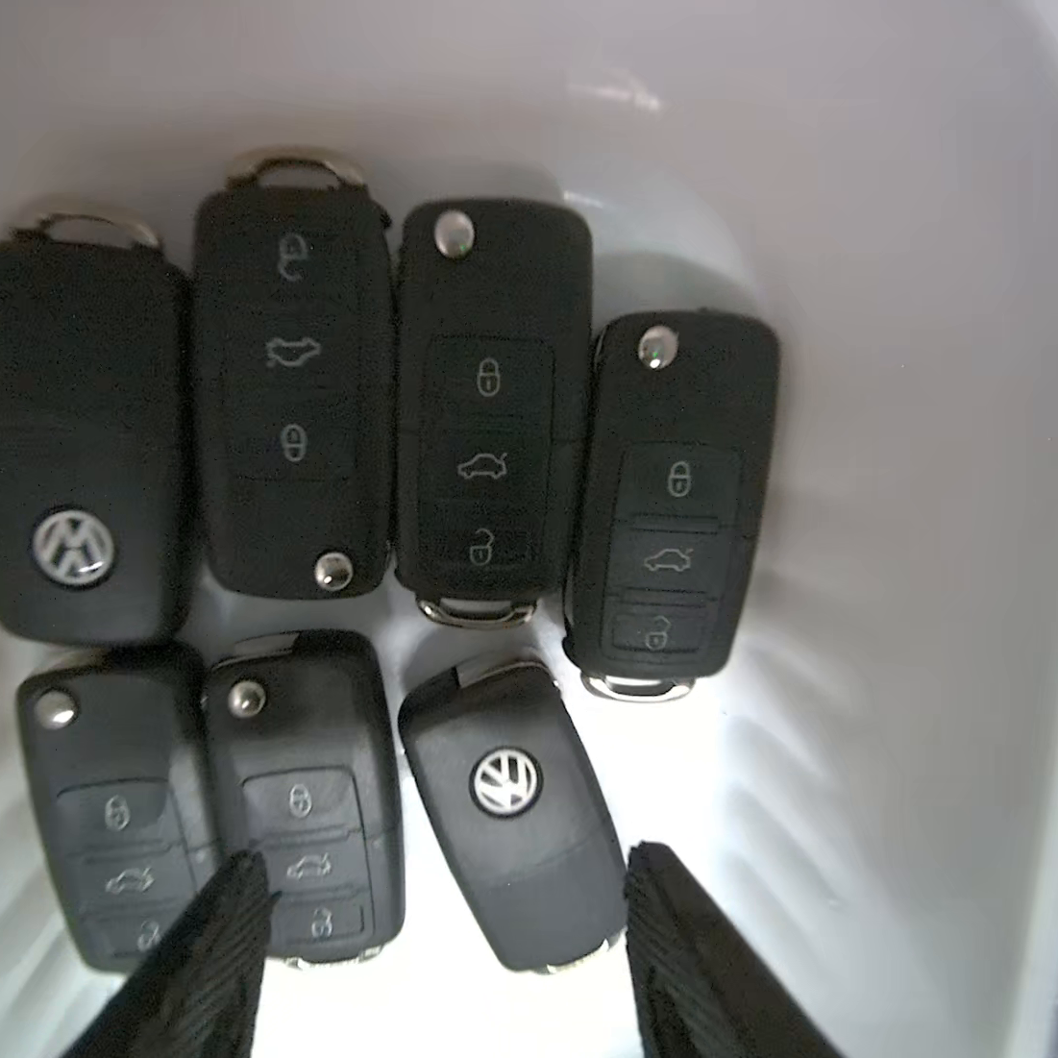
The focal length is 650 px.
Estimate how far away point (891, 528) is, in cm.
9.4
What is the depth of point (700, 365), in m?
0.105
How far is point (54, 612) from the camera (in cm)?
10.7
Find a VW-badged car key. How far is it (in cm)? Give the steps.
Position in the image: (508, 824)
Opposite edges: (441, 846), (598, 781)
Size in pixels = √((598 - 441)² + (846 - 781)²) = 170 px
Physical size ≈ 3.2 cm
Depth = focal length × physical size / size in pixels = 650 × 3.2 / 170 = 12.2 cm
